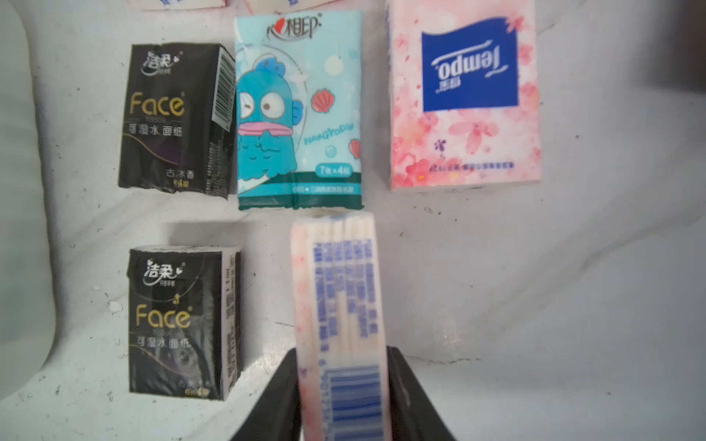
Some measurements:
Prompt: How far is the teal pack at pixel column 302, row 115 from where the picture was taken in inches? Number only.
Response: 3.7

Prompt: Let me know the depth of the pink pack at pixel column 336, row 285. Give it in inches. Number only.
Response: 2.7

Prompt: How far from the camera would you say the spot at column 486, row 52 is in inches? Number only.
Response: 3.5

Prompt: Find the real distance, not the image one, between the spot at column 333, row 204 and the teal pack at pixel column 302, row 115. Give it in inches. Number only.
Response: 1.3

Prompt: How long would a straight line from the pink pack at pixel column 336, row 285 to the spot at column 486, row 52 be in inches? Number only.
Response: 3.6

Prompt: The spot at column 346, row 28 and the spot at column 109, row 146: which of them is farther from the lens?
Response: spot at column 109, row 146

